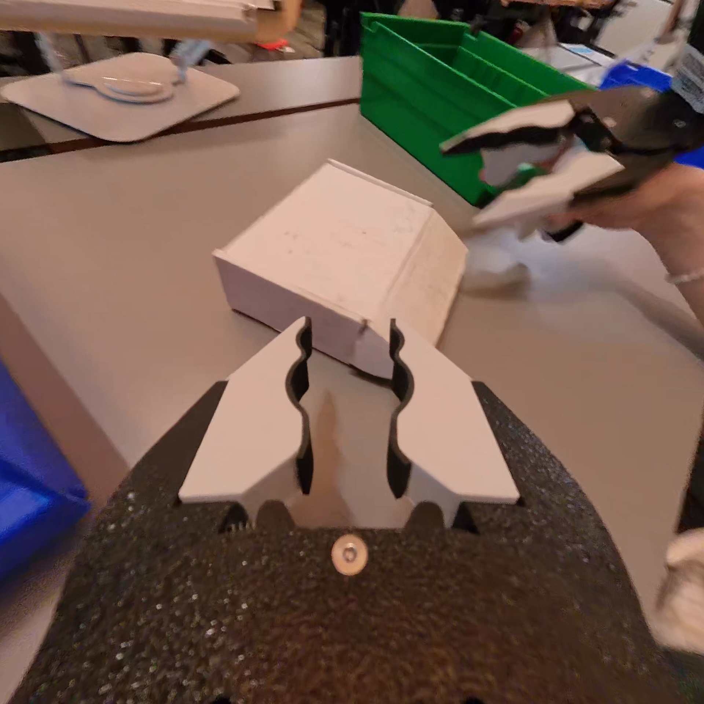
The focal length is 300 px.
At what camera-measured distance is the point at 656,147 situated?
0.204 m

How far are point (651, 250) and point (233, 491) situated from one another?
0.562 m

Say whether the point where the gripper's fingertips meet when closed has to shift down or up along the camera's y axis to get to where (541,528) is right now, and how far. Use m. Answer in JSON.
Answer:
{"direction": "down", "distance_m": 0.049}

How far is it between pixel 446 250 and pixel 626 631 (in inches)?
9.62

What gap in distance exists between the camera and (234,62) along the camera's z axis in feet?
7.615

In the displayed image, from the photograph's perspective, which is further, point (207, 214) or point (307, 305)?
point (207, 214)

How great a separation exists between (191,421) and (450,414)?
7.1cm

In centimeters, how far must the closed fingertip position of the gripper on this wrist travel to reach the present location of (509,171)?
25.2

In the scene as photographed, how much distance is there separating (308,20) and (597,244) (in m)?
4.676

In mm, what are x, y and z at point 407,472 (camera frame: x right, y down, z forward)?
(13, 29, 71)

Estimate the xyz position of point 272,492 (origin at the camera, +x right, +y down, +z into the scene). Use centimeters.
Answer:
(-1.8, 3.2, 6.7)

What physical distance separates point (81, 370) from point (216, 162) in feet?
0.874

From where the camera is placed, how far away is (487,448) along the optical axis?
73 millimetres

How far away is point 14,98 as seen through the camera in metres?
0.318

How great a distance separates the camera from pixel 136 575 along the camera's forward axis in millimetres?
51

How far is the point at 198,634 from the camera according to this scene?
0.136 ft

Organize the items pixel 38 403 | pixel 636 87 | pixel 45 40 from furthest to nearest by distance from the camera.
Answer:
pixel 45 40 → pixel 636 87 → pixel 38 403

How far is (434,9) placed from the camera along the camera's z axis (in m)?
2.458

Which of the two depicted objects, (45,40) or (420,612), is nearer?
(420,612)

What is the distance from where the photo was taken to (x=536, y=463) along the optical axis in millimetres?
70

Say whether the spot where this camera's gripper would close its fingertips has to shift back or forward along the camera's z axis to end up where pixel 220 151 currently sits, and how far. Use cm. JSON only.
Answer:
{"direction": "forward", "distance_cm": 19.0}

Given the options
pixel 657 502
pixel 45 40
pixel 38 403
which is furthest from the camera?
pixel 45 40

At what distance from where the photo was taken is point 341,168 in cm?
26.3

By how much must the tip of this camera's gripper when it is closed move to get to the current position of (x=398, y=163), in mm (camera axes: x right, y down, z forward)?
(64, -243, 251)

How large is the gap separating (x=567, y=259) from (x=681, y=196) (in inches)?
4.21

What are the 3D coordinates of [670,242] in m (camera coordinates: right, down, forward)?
(0.290, -0.100, 0.269)

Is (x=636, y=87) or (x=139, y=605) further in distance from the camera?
(x=636, y=87)
